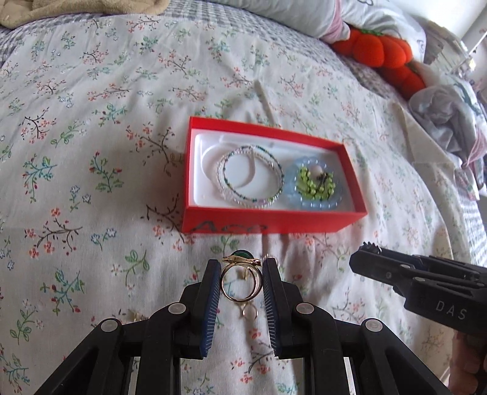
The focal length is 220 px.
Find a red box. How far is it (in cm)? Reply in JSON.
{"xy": [268, 220], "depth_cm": 18.8}
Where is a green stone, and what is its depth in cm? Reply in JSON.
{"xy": [241, 281], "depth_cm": 19.4}
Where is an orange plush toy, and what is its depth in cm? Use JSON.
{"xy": [380, 52], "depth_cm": 53.2}
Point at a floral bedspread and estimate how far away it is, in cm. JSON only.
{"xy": [91, 152], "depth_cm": 18.8}
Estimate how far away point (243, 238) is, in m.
0.214
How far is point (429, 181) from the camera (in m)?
0.404
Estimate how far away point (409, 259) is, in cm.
14.4
